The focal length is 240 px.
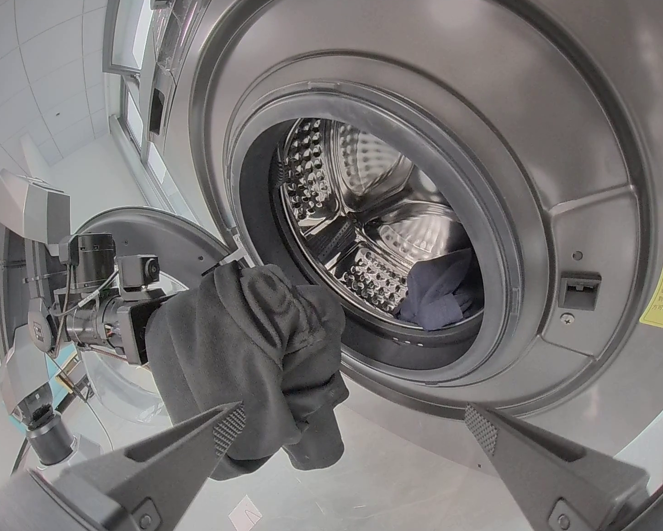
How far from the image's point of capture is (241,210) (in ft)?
0.903

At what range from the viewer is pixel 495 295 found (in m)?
0.122

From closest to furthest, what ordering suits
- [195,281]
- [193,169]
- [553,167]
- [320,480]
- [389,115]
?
[553,167]
[389,115]
[193,169]
[195,281]
[320,480]

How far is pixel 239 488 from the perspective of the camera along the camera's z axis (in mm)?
470

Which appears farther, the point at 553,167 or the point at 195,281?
the point at 195,281

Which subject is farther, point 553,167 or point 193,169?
point 193,169

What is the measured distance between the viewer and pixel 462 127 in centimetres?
9.1

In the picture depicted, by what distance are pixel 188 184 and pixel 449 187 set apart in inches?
14.87

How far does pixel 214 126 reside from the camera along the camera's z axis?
0.704ft

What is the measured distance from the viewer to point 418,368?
249mm

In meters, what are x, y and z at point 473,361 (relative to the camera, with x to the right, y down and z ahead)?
(0.116, 0.077, 0.165)

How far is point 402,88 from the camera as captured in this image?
0.321ft

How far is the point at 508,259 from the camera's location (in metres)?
0.106

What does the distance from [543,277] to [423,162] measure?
88 millimetres

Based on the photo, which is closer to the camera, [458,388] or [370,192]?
[458,388]

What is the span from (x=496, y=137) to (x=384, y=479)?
0.592 m

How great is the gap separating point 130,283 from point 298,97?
0.215 m

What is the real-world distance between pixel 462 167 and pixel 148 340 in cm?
25.5

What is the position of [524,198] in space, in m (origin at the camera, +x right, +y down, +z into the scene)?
(0.089, -0.033, 0.089)

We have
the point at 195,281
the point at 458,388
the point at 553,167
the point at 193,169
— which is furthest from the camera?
the point at 195,281

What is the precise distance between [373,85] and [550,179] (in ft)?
0.313

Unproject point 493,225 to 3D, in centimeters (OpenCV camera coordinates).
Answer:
(8.0, -2.1, 10.3)

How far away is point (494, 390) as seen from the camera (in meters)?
0.169
